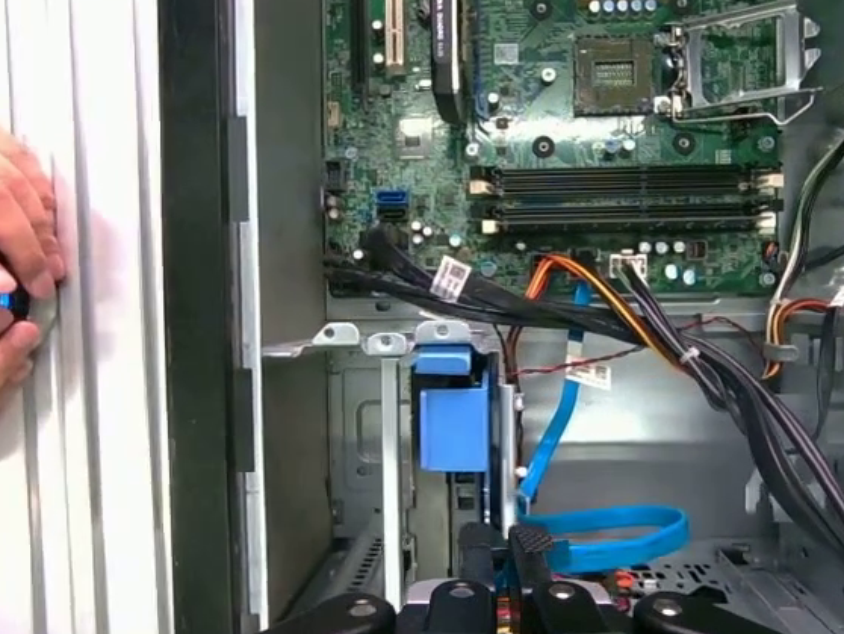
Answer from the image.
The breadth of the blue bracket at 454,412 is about 2.2 centimeters.
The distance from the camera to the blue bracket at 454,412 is 19.0 centimeters.
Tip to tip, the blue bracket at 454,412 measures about 4.0 centimeters.
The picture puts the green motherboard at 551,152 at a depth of 32.5 centimeters.
